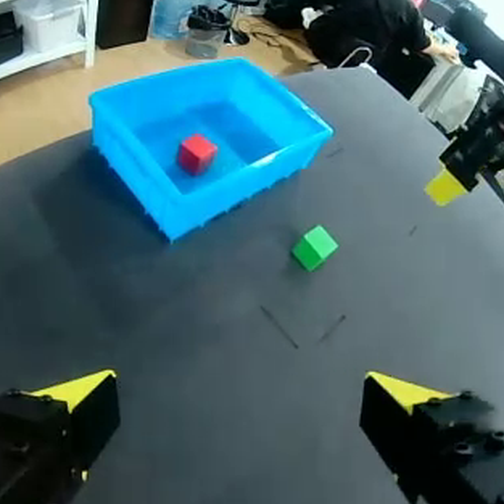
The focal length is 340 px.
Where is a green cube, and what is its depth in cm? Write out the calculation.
Pixel: (314, 247)
Opposite edges: (299, 262), (328, 234)
Size in the image = √((328 - 299)² + (262 - 234)²) = 40 px
Physical size ≈ 4.1 cm
Depth = focal length × physical size / size in the image = 340 × 4.1 / 40 = 34.8 cm
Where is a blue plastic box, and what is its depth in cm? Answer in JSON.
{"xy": [264, 132], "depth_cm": 43.7}
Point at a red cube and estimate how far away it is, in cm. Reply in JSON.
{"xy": [197, 153], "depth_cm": 33.8}
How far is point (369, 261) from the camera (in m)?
0.383
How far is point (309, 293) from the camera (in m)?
0.335
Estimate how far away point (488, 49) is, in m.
0.161
